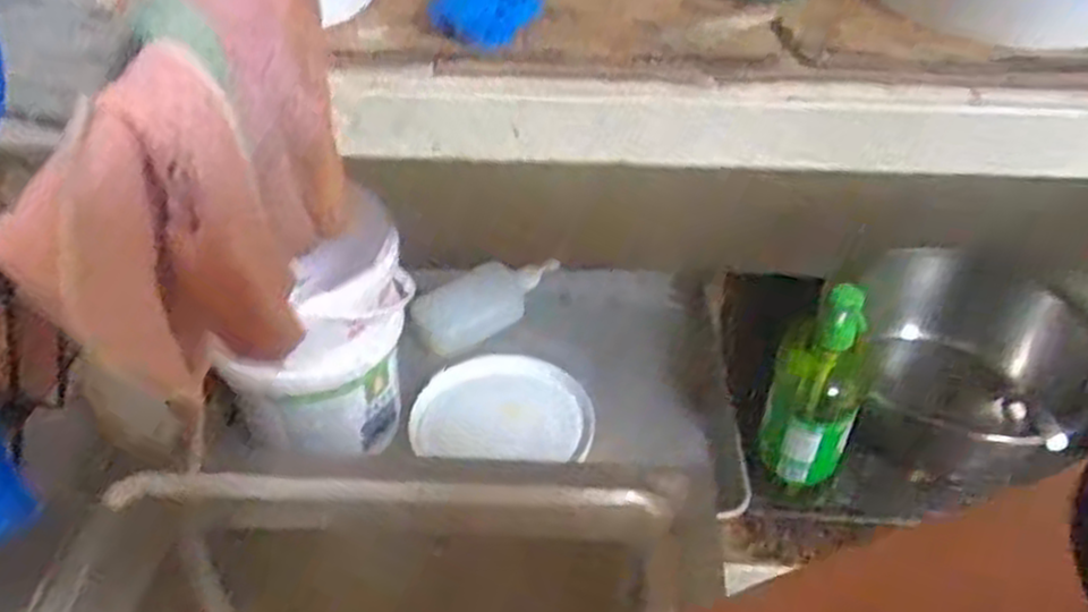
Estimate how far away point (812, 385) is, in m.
0.867
